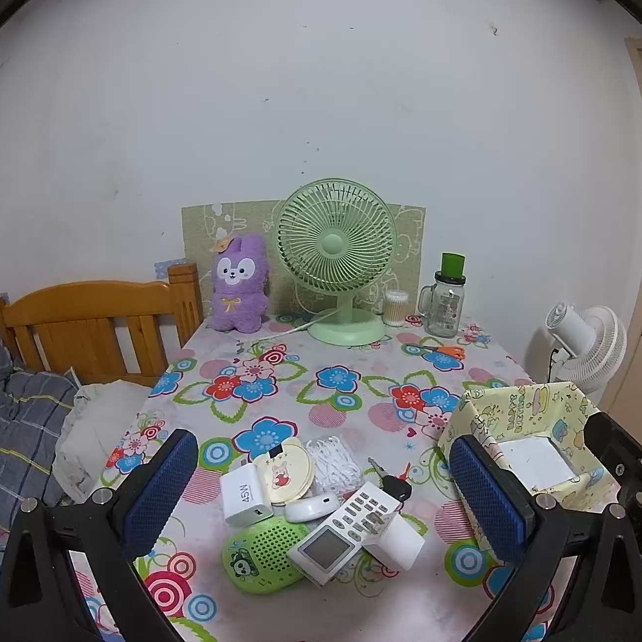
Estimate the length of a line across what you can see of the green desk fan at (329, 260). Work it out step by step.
Real size: about 20.2 cm
Edges: (278, 254), (387, 268)
Size in the image = sqrt((387 - 278)^2 + (268 - 254)^2) = 110 px
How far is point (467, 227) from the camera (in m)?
0.687
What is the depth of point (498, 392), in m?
0.314
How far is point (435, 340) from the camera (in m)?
0.656
